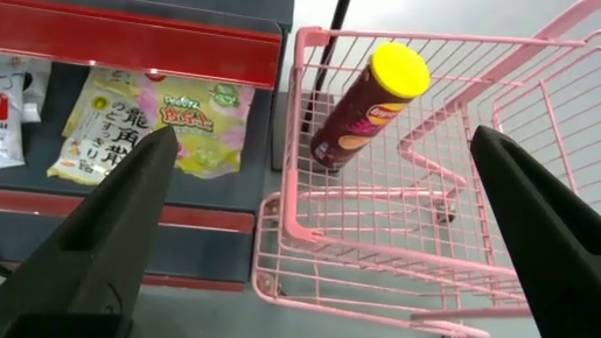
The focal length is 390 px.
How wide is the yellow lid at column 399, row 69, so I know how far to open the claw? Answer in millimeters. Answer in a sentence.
The real-world width of the yellow lid at column 399, row 69 is close to 68 millimeters.

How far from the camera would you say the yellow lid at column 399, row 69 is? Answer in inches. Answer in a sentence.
The camera sees the yellow lid at column 399, row 69 at a depth of 16.1 inches.

